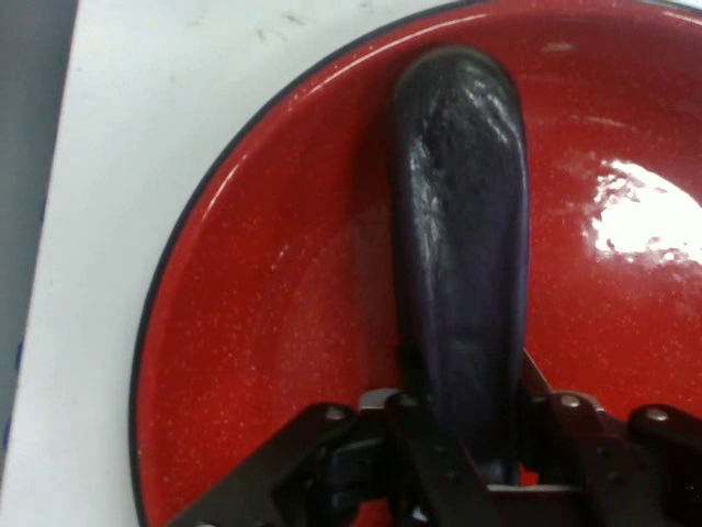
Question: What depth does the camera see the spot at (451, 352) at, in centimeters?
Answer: About 16 centimeters

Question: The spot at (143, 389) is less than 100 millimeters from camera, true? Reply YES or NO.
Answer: NO

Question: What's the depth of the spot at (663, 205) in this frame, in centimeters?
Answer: About 22 centimeters

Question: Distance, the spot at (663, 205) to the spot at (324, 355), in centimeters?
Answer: About 12 centimeters

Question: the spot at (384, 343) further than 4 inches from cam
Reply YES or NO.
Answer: YES

